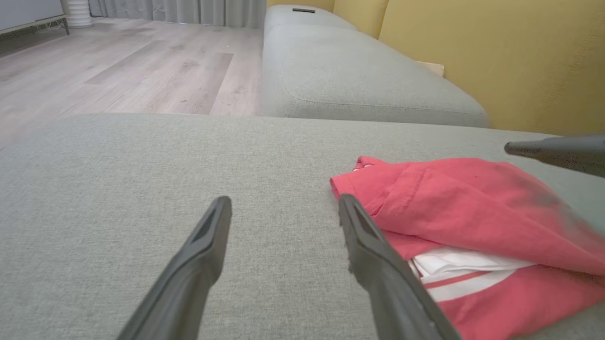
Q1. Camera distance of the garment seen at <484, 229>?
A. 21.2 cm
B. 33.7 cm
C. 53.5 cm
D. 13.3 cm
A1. A.

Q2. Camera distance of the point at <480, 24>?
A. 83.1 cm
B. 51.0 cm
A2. A.

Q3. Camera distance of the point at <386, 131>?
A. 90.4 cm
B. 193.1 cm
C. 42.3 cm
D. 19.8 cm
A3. C.

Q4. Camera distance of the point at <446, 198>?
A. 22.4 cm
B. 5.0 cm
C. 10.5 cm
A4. A.

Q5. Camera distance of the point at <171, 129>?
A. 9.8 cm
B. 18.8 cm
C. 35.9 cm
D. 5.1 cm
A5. C.

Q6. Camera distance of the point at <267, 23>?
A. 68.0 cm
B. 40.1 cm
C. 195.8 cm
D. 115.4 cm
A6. C.

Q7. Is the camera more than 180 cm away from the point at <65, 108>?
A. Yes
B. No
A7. B.

